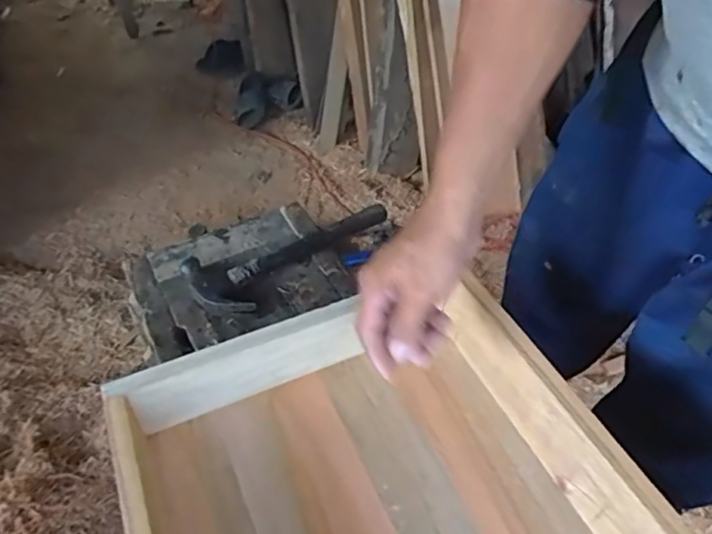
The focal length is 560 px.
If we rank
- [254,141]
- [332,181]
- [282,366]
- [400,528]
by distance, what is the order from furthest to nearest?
[254,141] → [332,181] → [282,366] → [400,528]

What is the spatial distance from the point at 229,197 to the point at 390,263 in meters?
1.16

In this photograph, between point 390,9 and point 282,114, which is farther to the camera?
point 282,114

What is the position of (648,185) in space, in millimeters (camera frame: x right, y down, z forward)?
(263, -74, 520)

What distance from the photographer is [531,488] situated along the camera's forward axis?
1.698 ft

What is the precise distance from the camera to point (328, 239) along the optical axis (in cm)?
75.2

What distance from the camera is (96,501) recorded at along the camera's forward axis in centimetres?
80.2

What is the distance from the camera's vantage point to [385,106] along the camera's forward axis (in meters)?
1.48

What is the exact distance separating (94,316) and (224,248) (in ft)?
1.87

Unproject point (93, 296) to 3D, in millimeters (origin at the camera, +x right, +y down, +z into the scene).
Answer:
(-602, 67, 1252)

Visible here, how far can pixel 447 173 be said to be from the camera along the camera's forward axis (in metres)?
0.41

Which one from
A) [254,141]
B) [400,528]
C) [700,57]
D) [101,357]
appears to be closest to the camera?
[700,57]

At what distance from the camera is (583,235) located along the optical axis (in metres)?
0.61

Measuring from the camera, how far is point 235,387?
546 millimetres

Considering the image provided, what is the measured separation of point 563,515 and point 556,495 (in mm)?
18

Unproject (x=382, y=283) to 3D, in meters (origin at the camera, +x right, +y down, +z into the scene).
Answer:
(0.019, 0.012, 0.425)

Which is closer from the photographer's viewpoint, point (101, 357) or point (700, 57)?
point (700, 57)

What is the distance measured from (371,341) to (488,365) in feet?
0.52

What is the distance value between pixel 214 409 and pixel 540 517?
1.045ft

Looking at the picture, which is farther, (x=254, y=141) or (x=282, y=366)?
(x=254, y=141)

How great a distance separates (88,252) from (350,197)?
2.239 feet

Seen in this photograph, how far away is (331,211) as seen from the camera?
1474 mm

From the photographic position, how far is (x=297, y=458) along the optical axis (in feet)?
1.74
